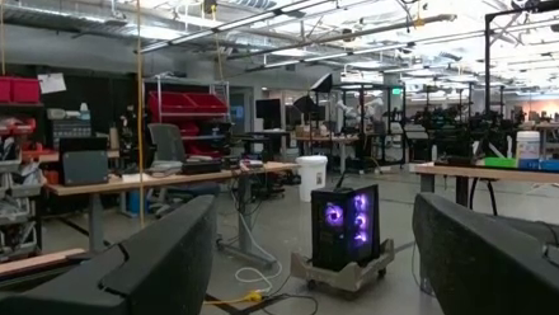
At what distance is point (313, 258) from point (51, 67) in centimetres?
333.7

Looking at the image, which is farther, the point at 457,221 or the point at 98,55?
the point at 98,55

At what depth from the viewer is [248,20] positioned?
4433mm

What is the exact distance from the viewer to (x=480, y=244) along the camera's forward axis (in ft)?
0.256

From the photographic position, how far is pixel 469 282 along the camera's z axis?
82 millimetres

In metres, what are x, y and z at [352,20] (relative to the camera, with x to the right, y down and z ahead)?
(0.819, -1.538, 4.573)

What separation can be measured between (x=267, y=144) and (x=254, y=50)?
1.729m

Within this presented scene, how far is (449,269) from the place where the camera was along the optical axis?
0.293ft

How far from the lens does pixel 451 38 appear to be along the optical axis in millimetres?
4402

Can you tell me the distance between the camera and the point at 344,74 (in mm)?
4748

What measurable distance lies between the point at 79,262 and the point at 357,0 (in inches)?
165.43

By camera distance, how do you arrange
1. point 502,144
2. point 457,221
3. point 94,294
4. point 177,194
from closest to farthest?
point 94,294
point 457,221
point 502,144
point 177,194

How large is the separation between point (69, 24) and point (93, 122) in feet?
3.383

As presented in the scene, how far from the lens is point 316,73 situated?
15.830ft

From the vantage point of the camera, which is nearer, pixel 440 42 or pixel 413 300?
pixel 413 300

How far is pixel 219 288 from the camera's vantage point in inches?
92.82

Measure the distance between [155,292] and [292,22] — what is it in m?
4.818

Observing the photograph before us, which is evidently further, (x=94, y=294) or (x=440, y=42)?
(x=440, y=42)

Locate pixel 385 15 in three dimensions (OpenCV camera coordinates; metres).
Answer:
(1.176, -1.575, 4.513)

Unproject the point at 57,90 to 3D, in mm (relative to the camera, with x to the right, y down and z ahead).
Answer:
(-2078, -625, 3774)

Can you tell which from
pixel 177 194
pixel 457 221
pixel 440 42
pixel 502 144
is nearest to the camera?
pixel 457 221

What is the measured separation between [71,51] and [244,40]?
71.94 inches

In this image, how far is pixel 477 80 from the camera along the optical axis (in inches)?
173.35
